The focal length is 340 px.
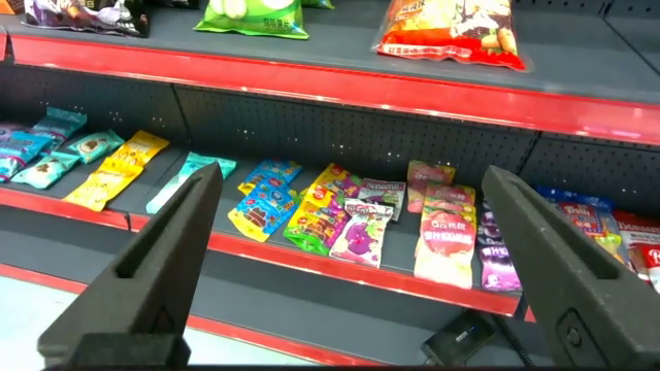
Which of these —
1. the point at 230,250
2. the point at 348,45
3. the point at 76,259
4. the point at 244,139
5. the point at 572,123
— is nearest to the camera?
the point at 572,123

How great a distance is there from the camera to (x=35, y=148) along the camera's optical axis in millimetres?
891

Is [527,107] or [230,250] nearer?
[527,107]

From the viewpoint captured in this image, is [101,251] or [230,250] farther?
[101,251]

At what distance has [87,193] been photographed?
785mm

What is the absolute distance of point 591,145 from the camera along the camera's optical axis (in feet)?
2.25

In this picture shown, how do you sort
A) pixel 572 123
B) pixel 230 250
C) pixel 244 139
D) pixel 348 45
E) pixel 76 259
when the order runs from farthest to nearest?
pixel 76 259
pixel 244 139
pixel 230 250
pixel 348 45
pixel 572 123

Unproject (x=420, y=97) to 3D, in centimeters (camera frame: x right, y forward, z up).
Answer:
(10.4, 38.7, 10.9)

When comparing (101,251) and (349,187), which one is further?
(101,251)

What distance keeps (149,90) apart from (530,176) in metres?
0.95

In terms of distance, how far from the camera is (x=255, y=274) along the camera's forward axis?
105.3 centimetres

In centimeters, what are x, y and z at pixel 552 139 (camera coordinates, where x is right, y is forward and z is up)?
(46.0, 69.3, 10.9)

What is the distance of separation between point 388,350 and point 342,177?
486mm

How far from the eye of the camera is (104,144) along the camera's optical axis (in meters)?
0.90

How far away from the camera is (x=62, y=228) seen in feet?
3.97

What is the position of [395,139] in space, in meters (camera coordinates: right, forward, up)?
(0.153, 0.787, 0.123)

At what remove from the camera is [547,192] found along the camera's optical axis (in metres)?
0.76

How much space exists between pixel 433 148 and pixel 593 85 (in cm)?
41.5

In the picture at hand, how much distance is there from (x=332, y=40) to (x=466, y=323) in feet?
2.71

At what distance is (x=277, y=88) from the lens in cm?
41.8

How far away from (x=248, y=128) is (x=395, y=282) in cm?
52.2

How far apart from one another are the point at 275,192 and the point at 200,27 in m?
0.38

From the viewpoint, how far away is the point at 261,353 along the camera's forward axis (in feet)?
3.15
